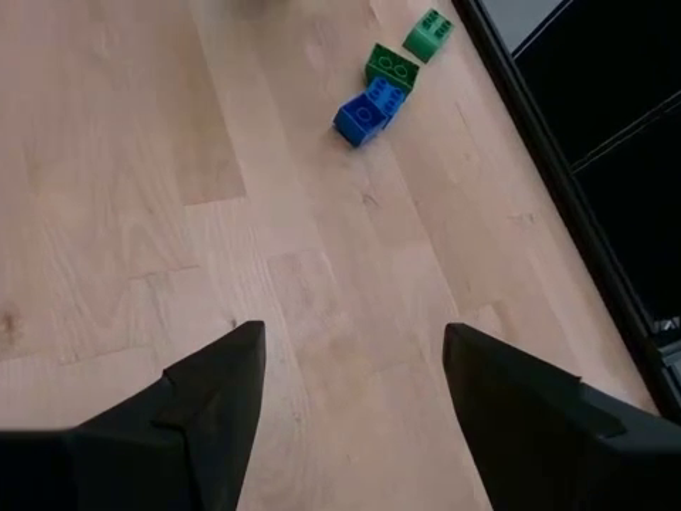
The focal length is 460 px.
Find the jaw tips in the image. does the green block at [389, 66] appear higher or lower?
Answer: higher
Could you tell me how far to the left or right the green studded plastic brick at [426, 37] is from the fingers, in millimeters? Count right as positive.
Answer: 96
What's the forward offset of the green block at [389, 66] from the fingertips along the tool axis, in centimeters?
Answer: 35.8
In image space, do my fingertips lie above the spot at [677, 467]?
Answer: yes
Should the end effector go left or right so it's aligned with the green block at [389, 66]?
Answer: right
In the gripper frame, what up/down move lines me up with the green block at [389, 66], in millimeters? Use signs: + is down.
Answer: -74
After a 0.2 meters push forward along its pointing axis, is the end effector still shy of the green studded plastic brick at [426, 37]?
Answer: yes
